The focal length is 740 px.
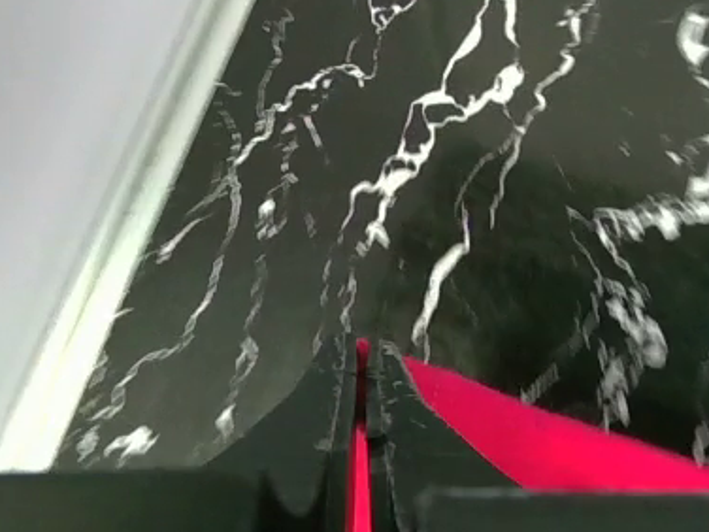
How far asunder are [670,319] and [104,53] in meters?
0.297

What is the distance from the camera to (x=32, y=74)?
0.331 metres

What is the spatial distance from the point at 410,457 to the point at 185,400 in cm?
28.8

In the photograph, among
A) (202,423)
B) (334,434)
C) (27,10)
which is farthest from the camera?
(202,423)

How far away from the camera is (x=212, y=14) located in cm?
39.1

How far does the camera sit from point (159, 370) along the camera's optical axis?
0.364m

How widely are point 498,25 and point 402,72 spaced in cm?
5.2

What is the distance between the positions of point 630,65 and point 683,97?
2.9 cm

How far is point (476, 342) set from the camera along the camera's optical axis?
33.5 centimetres

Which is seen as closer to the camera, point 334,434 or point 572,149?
point 334,434

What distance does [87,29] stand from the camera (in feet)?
1.151

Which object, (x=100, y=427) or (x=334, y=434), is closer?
(x=334, y=434)

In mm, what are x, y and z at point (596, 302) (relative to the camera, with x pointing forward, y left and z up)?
(328, -109, -17)

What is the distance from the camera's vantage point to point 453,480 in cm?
8.1

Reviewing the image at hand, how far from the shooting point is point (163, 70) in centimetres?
39.0

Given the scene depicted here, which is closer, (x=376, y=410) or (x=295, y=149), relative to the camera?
(x=376, y=410)

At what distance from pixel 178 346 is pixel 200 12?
0.579 feet

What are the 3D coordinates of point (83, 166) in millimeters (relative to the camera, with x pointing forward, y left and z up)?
(375, 137, 50)

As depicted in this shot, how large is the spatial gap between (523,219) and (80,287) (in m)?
0.226

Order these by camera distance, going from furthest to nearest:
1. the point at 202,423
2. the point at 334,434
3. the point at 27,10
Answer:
the point at 202,423
the point at 27,10
the point at 334,434

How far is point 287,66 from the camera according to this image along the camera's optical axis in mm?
377

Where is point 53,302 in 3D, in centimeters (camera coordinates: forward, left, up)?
(38.2, 15.5, -1.9)

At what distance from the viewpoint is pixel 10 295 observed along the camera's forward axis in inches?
14.29
